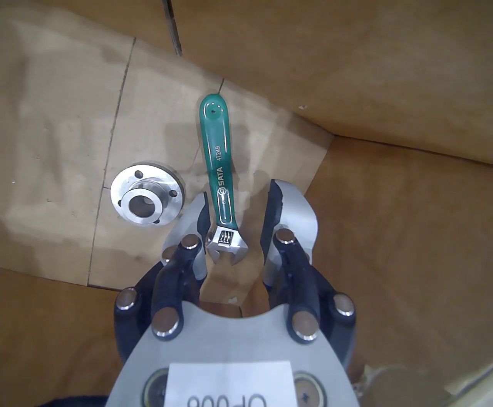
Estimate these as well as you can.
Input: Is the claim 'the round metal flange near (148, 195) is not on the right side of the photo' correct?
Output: yes
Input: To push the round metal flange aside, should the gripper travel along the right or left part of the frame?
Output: left
